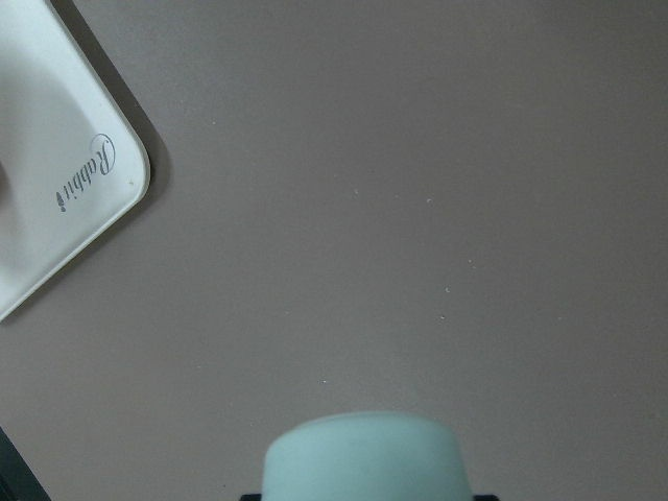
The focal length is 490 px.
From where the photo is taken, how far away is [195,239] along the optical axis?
0.38 metres

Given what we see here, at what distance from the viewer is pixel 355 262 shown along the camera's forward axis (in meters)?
0.33

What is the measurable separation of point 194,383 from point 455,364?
225 millimetres

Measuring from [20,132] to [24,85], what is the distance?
0.04m

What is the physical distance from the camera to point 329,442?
0.392 feet

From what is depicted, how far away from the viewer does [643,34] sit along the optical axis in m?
0.24

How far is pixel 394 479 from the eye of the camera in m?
0.11

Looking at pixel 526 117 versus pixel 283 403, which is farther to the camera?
pixel 283 403

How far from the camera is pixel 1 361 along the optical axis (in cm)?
50.9

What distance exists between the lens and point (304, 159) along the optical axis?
325 mm

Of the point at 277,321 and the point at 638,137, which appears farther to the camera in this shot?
the point at 277,321

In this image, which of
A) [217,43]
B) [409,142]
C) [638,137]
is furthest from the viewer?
[217,43]

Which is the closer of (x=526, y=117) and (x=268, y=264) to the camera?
(x=526, y=117)

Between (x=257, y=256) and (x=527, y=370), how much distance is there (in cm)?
20.1

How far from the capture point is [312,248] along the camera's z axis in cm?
34.2

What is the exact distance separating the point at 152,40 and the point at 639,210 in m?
0.33

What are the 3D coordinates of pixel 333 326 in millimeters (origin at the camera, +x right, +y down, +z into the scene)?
(-1, 53, 354)

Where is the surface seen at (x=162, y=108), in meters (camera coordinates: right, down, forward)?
(-0.125, -0.105, 0.352)

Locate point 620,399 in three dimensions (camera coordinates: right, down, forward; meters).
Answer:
(0.175, 0.090, 0.297)

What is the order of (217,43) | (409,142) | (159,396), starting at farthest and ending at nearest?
(159,396) → (217,43) → (409,142)

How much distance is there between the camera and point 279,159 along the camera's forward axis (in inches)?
13.04

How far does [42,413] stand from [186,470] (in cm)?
18.1

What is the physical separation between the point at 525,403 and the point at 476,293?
0.08 m
